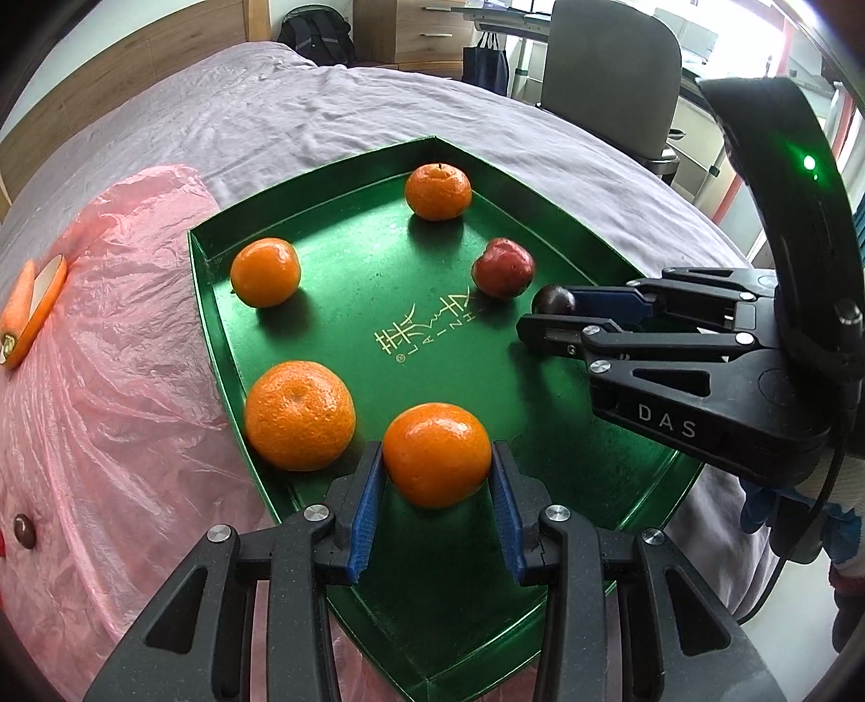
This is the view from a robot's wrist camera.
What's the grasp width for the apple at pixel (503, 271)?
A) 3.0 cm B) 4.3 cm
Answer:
A) 3.0 cm
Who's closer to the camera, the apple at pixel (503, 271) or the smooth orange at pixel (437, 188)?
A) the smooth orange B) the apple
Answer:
B) the apple
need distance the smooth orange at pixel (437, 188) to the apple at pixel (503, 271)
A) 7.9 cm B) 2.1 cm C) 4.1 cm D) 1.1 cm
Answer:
A) 7.9 cm
